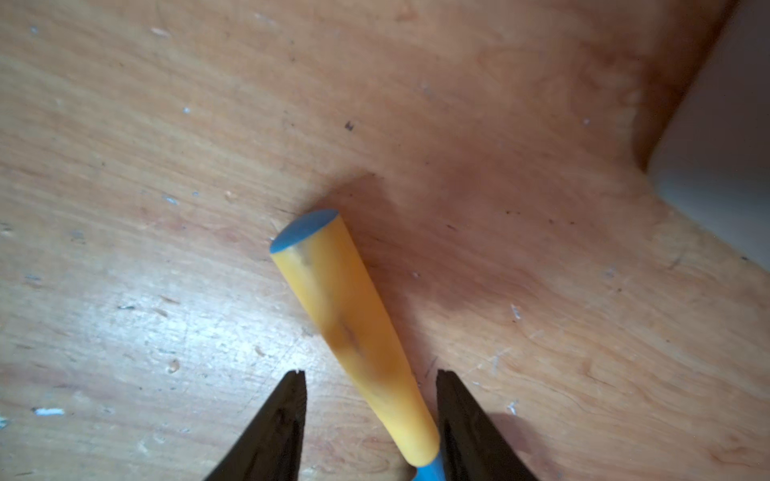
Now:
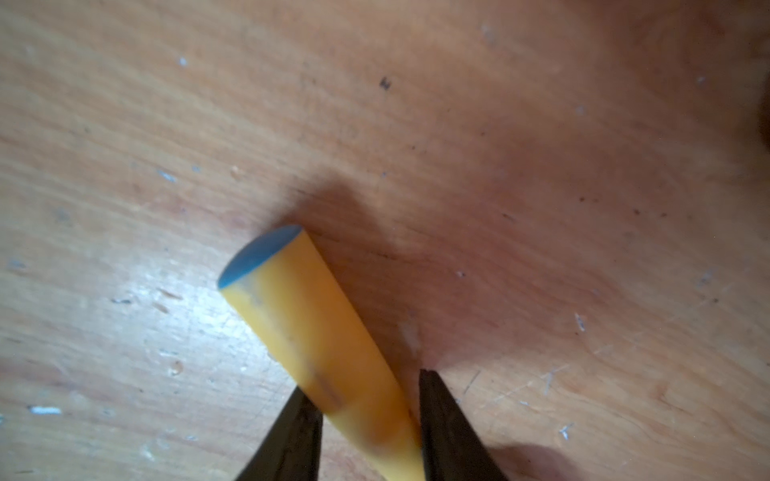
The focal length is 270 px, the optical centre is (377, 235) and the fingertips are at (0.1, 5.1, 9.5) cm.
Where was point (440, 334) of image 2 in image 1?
[403, 326]
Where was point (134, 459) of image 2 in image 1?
[131, 454]
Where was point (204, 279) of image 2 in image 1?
[200, 286]
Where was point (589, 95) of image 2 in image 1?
[506, 133]
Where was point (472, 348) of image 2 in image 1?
[430, 337]
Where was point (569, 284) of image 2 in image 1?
[504, 280]
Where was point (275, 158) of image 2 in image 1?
[262, 184]
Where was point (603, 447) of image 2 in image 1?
[545, 419]
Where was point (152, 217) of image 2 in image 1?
[156, 234]
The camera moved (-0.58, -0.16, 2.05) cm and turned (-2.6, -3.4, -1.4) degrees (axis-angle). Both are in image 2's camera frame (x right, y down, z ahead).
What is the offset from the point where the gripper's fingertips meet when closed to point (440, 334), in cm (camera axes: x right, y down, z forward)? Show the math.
Same point in image 1: (403, 326)
Lens distortion: small
Corrected for the turn = (403, 326) rotated by (2.6, 3.4, 1.4) degrees = (417, 314)
Parallax in x = 417 - 440 = -23 px
Pixels from centre = 417 - 377 = 40 px
Depth = (focal length * move right - pixels from centre * move ahead) / parallax = (270 * (-0.58) - 40 * 2.05) / (-23) = (-156.6 - 82) / (-23) = -238.6 / (-23) = 10.4 cm
Right of the camera ~ 2.4 cm
Down from the camera ~ 3.5 cm
From the fingertips = (right, down, depth) - fingertips = (2.4, 3.5, 10.4) - (0.1, 5.1, 9.5) = (2.3, -1.6, 0.9) cm
Between the fingers? maybe
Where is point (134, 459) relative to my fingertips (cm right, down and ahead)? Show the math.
Same point in image 1: (131, 454)
Lens distortion: small
Corrected for the turn = (131, 454) rotated by (2.6, 3.4, 1.4) degrees = (162, 419)
Parallax in y = 419 - 459 = -40 px
Pixels from centre = 419 - 235 = 184 px
Depth = (focal length * move down - pixels from centre * move ahead) / parallax = (270 * (-0.16) - 184 * 2.05) / (-40) = (-43.2 - 377.2) / (-40) = -420.4 / (-40) = 10.5 cm
Right of the camera ~ -9.5 cm
Down from the camera ~ 8.1 cm
From the fingertips = (right, down, depth) - fingertips = (-9.5, 8.1, 10.5) - (0.1, 5.1, 9.5) = (-9.6, 3.0, 1.0) cm
Between the fingers? no
